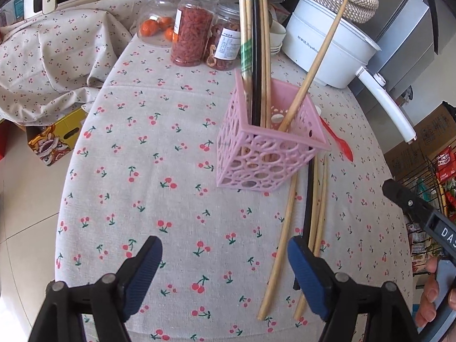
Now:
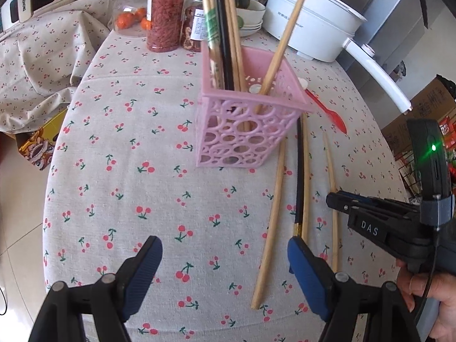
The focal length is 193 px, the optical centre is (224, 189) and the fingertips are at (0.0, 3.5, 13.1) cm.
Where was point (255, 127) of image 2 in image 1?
[278, 159]
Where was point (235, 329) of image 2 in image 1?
[242, 338]
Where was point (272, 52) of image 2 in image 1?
[297, 87]
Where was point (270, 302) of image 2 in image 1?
[275, 315]
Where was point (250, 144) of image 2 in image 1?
[270, 172]
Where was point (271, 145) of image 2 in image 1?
[288, 174]
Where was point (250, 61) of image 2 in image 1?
[276, 93]
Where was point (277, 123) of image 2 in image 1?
[298, 157]
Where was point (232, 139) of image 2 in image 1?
[255, 167]
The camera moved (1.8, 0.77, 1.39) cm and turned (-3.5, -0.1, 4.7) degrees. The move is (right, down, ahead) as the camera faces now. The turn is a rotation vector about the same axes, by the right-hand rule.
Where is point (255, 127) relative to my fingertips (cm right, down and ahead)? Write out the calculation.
Same point in image 1: (278, 159)
Lens distortion: small
With the camera's turn undone = (278, 159) rotated by (3.5, 0.1, -4.7) degrees = (276, 142)
Parallax in x = 276 - 255 = 21 px
Pixels from centre = 276 - 224 = 52 px
Depth = (focal length * move right - pixels from centre * move ahead) / parallax = (193 * 1.8 - 52 * 1.39) / 21 = (347.4 - 72.28) / 21 = 275.12 / 21 = 13.1 cm
Right of the camera: about 2.2 cm
Down from the camera: about -4.4 cm
Offset = (right, down, depth) - fingertips = (2.2, -4.4, 13.1) - (0.0, 3.5, 13.1) = (2.2, -7.9, 0.0) cm
Between the fingers? no
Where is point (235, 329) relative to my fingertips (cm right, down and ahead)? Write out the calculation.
Same point in image 1: (242, 338)
Lens distortion: too large to triangulate
Depth by eye: about 13.3 cm
Right of the camera: about 1.0 cm
Down from the camera: about 12.0 cm
Offset = (right, down, depth) - fingertips = (1.0, 12.0, 13.3) - (0.0, 3.5, 13.1) = (1.0, 8.5, 0.2) cm
Between the fingers? no
